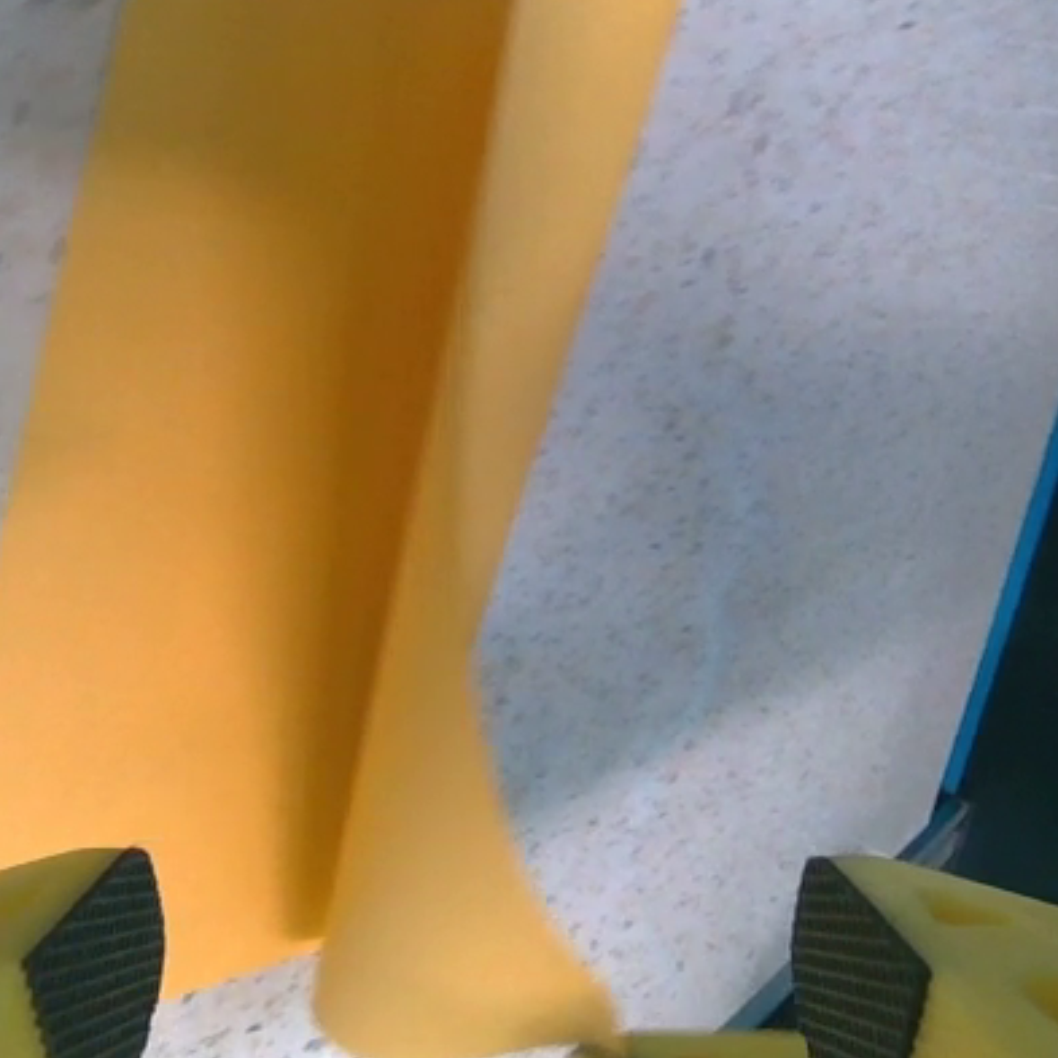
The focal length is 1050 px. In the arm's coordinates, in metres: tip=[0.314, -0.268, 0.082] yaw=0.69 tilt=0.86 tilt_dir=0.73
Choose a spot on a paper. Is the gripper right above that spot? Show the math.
Paper: at (380, 87)
Going straight down, the gripper lands at: (54, 625)
Offset right in the image ≈ 0.062 m
Offset up in the image ≈ 0.062 m
Image right, in the arm's axes = (cos(yaw), sin(yaw)) = (cos(0.69), sin(0.69)) = (0.771, 0.637)
Image up, in the arm's axes = (-sin(yaw), cos(yaw)) = (-0.637, 0.771)
Move = offset right * image right + offset up * image up = 0.062 * (0.771, 0.637) + 0.062 * (-0.637, 0.771) = (0.008, 0.087) m
New position = tip + move = (0.314, -0.268) + (0.008, 0.087) = (0.322, -0.181) m
Length of the move = sqrt(0.008^2 + 0.087^2) = 0.087 m
Lined up (within 0.02 m)? 0.087 >= 0.02, so no
